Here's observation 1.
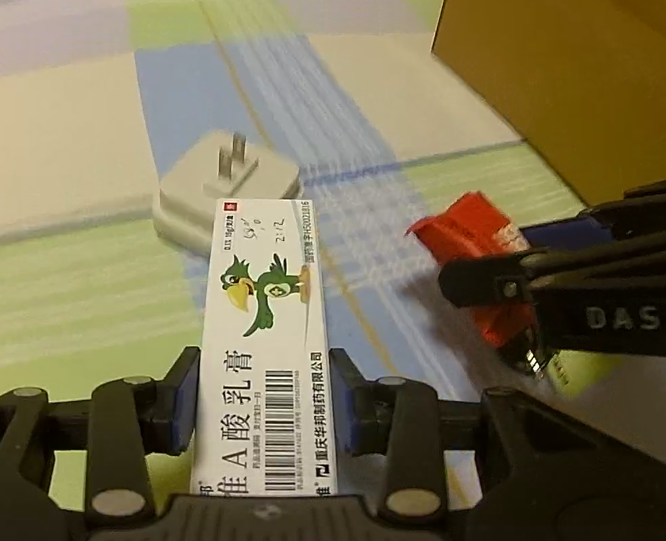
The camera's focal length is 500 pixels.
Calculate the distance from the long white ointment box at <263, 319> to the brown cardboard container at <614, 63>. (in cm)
Roughly 26.6 cm in a straight line.
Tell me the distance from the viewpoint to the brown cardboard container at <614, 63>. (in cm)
Looks like 26.0 cm.
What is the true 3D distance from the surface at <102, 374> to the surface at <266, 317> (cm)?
It comes to 8.8 cm.
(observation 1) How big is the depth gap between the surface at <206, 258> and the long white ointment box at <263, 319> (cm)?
The surface at <206, 258> is 8.6 cm farther back.
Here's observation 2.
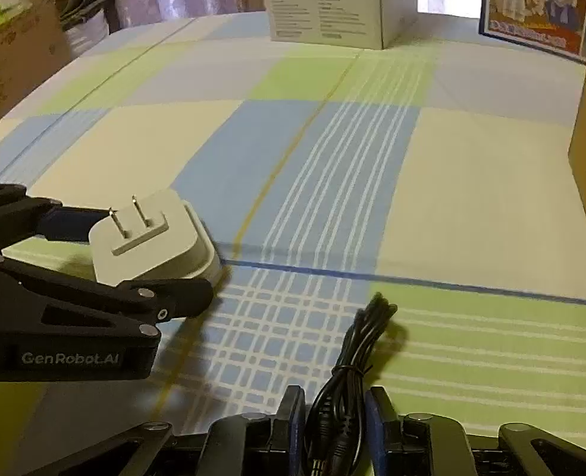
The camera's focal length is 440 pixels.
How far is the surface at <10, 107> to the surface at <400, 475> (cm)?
Approximately 124.7 cm.
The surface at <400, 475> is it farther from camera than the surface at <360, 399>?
no
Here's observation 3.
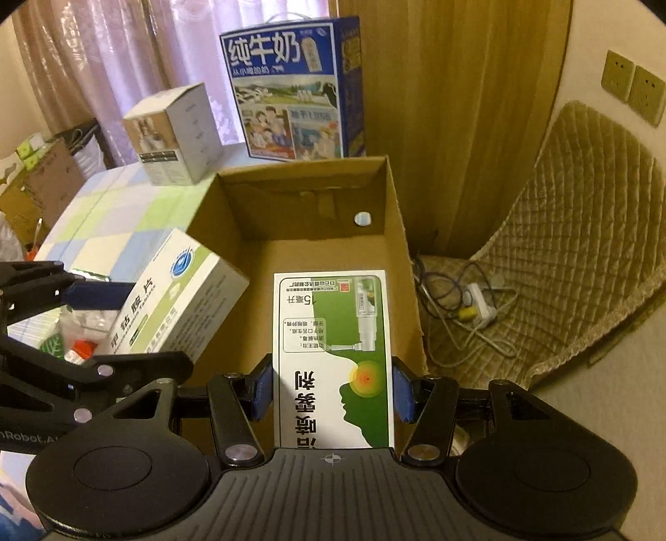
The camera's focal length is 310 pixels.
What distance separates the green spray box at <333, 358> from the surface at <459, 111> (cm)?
Straight line: 67.1 cm.
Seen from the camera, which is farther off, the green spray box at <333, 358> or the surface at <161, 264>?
The surface at <161, 264>, I'd say.
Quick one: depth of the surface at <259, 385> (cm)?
Around 10.7 cm.
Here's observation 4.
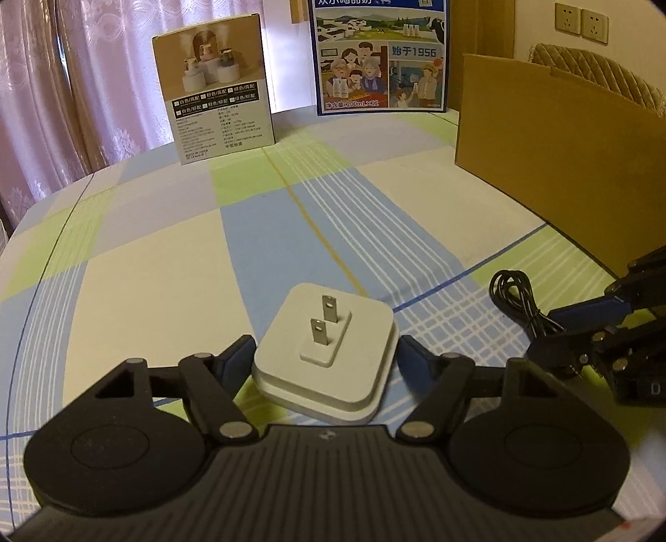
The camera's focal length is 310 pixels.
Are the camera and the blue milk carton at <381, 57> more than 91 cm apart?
no
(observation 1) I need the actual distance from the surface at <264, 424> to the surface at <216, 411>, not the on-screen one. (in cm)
Just about 1.3 cm.
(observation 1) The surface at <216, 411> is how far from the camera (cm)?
Roughly 13.0 cm from the viewpoint.
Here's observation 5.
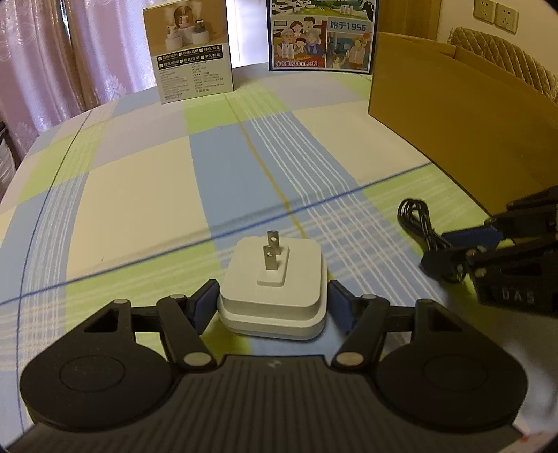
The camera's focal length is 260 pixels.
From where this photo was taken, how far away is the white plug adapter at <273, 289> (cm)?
The camera is 13.0 cm from the white plug adapter at <273, 289>.
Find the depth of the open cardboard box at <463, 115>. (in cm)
Estimated at 19.8 cm.
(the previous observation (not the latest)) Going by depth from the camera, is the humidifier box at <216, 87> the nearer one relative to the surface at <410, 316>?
no
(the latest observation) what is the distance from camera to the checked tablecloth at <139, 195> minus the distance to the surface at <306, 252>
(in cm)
Estimated 9.3 cm.
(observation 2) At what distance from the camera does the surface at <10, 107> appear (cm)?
Roughly 97.3 cm.
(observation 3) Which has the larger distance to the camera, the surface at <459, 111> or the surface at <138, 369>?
It's the surface at <459, 111>.
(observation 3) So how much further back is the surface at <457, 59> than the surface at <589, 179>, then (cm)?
Around 7.6 cm, I think.
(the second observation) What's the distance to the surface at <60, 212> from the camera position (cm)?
About 21.2 cm from the camera.
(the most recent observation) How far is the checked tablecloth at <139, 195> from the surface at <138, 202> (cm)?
Roughly 1.1 cm.
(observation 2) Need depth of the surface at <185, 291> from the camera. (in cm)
That's 19.4 cm.
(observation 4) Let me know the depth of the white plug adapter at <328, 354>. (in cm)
It's roughly 12.7 cm from the lens.
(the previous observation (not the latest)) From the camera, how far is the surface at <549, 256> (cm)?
Depth: 20.4 cm.
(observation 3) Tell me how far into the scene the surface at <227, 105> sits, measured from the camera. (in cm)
The surface at <227, 105> sits about 130.0 cm away.
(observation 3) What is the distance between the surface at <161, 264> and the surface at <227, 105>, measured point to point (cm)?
Close to 150.8 cm.
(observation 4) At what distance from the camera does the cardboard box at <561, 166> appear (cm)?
It's roughly 19.5 cm from the lens.
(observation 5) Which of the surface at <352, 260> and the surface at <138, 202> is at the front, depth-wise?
It looks like the surface at <352, 260> is nearer.
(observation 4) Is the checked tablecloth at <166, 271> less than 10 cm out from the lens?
no
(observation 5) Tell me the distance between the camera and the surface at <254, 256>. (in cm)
I'd say 14.5 cm.
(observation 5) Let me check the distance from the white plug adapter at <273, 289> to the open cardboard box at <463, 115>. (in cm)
approx 25.1 cm
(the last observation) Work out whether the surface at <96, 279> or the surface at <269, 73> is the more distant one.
My answer is the surface at <269, 73>.
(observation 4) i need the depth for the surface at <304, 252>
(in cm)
22.4 cm or so.
